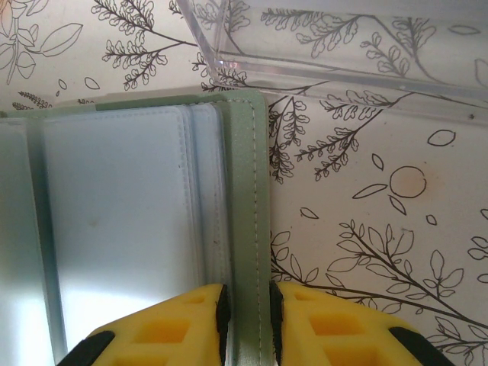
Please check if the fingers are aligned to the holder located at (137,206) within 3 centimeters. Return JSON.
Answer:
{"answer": false}
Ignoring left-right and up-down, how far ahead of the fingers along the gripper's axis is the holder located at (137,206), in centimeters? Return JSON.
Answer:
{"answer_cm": 1.3}
